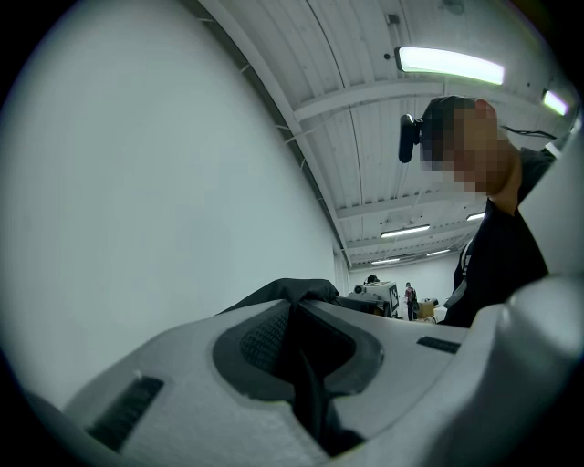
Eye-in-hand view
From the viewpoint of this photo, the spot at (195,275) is 329 millimetres away.
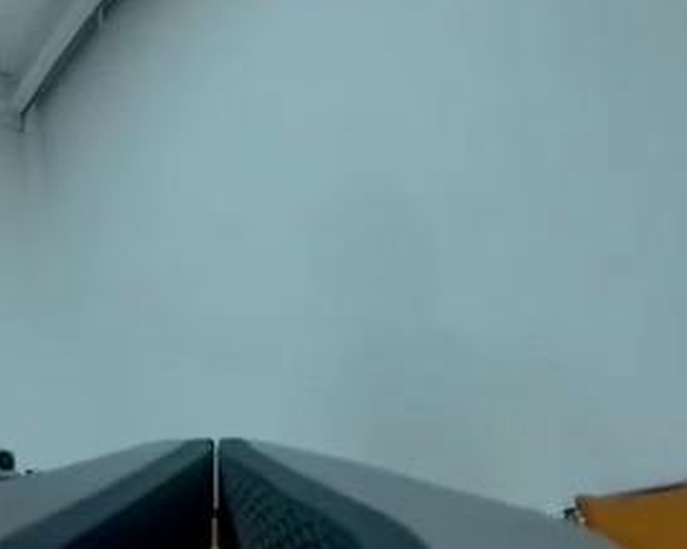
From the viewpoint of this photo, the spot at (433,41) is 797 millimetres away.
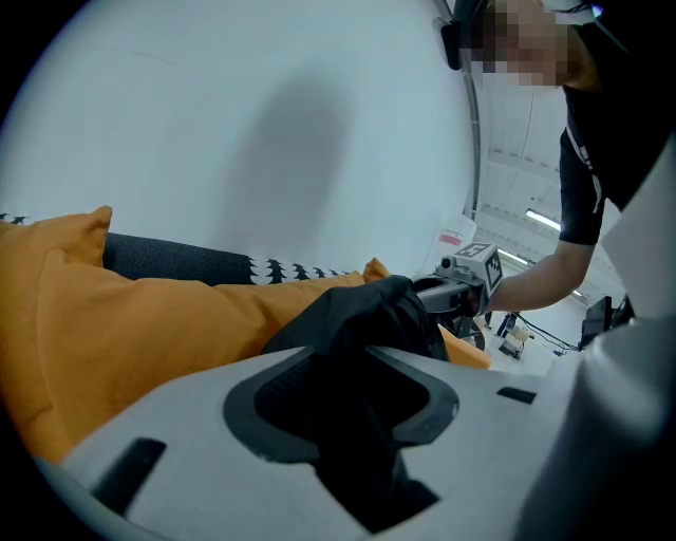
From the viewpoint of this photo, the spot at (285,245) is 365 millimetres away.
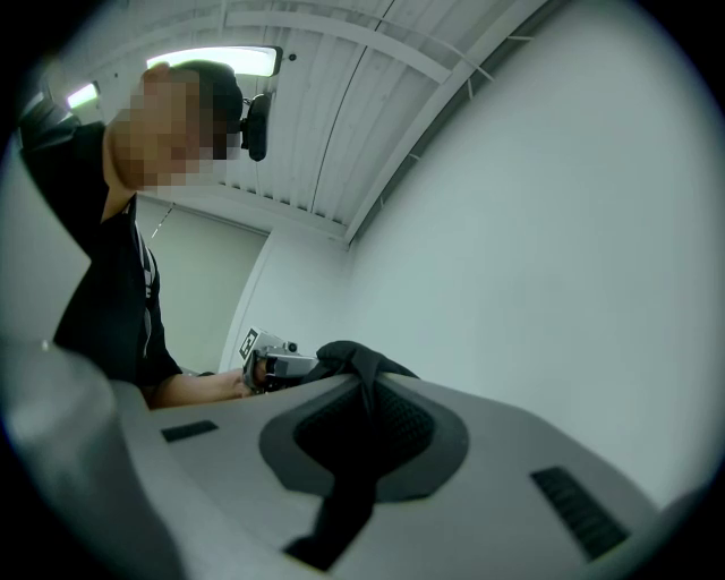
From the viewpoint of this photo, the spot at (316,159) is 1325 millimetres away.
